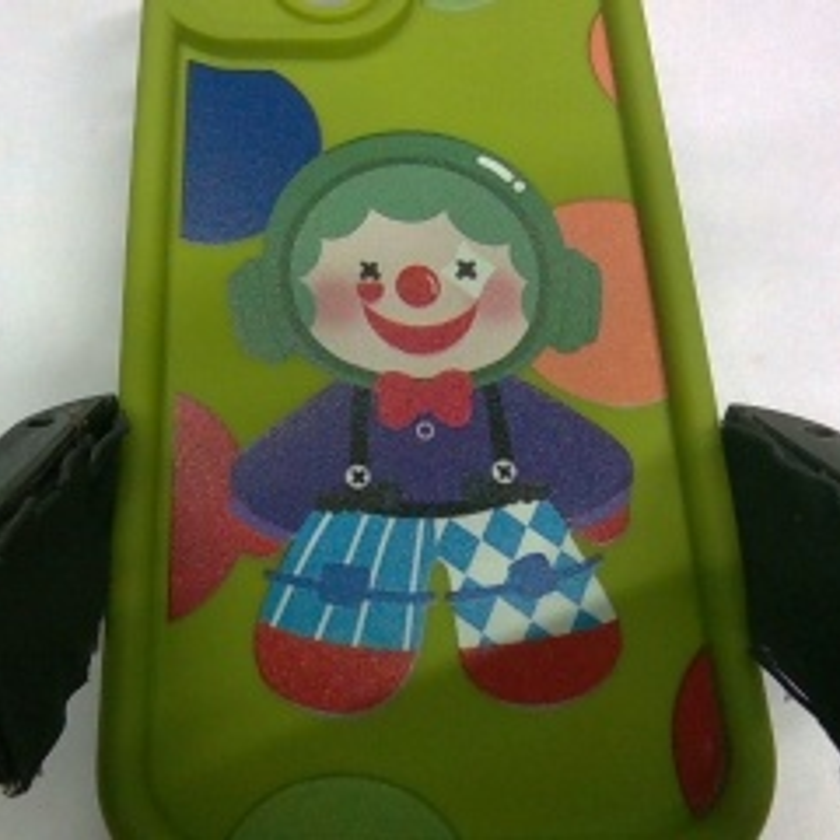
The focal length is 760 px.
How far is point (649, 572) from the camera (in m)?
0.09
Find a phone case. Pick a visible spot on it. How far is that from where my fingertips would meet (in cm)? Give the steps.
Where the fingertips would meet: pixel (411, 471), depth ≈ 11.4 cm
Phone case: pixel (425, 645), depth ≈ 8.2 cm
Ahead = object depth - fingertip depth = 8.2 - 11.4 = -3.2 cm
Right of the fingertips ≈ -0.1 cm
Down from the fingertips ≈ 1.7 cm
Straight-line distance = √(ahead² + right² + down²) = √((-3.2)² + (-0.1)² + 1.7²) = 3.6 cm
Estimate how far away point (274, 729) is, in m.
0.08
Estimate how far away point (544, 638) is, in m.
0.08
